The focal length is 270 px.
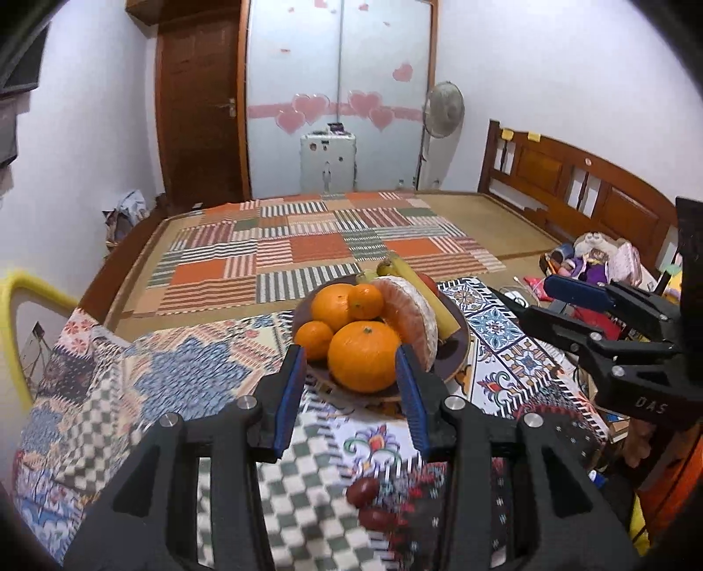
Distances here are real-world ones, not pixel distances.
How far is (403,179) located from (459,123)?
75.5 centimetres

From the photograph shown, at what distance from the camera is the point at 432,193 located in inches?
58.09

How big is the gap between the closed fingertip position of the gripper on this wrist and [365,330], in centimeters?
9.5

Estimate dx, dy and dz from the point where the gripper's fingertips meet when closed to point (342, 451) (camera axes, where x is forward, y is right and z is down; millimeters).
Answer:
(63, -8, 106)

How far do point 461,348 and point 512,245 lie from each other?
3.045ft

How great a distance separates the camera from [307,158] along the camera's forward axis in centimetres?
160.7

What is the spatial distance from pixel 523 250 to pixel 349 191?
3.968 feet

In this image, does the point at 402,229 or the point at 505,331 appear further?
the point at 402,229

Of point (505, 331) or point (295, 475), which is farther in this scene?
point (505, 331)

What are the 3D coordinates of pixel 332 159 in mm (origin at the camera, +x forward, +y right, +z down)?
(1627, -128, -804)

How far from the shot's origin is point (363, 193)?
1.35m

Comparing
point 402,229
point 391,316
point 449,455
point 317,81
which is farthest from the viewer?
point 317,81

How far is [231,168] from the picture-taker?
2.26 m

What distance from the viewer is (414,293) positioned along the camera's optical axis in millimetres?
241

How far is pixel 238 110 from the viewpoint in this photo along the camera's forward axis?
1507 mm

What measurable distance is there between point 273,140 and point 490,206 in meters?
1.58

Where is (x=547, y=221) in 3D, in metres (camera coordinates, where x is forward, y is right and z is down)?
(1.145, 1.046, -0.331)

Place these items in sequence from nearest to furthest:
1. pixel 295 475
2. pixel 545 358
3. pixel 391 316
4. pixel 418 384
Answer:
pixel 418 384 → pixel 295 475 → pixel 391 316 → pixel 545 358

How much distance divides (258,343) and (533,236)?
1312 mm

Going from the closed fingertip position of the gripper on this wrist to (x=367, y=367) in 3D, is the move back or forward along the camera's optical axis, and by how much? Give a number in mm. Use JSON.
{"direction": "forward", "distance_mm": 75}

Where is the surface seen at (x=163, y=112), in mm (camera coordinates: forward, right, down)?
(1689, -1783, -1611)

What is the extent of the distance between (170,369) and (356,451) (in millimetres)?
223

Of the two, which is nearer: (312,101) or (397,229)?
(397,229)

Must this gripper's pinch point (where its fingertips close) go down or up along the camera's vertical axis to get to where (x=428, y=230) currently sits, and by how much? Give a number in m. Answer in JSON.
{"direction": "up", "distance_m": 0.239}

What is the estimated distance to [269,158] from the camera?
184.7cm

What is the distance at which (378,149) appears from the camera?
6.651ft

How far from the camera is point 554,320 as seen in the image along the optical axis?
0.379 ft
